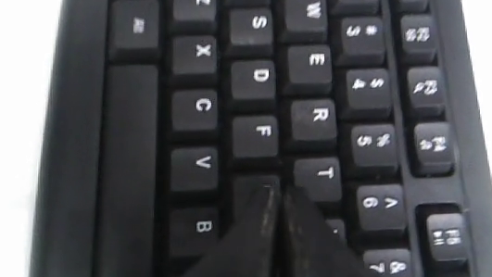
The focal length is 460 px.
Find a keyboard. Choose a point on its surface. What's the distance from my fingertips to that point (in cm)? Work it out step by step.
Where the fingertips would meet: pixel (279, 244), depth ~ 12.0 cm
Keyboard: pixel (242, 51), depth ~ 15.3 cm
Ahead = object depth - fingertip depth = 15.3 - 12.0 = 3.3 cm
Right of the fingertips ~ -1.2 cm
Down from the fingertips ~ -5.5 cm
Distance = sqrt(ahead**2 + right**2 + down**2) = sqrt(3.3**2 + (-1.2)**2 + (-5.5)**2) = 6.5 cm
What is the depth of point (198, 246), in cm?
13.5
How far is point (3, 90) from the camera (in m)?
0.163
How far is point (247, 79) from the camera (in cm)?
14.9
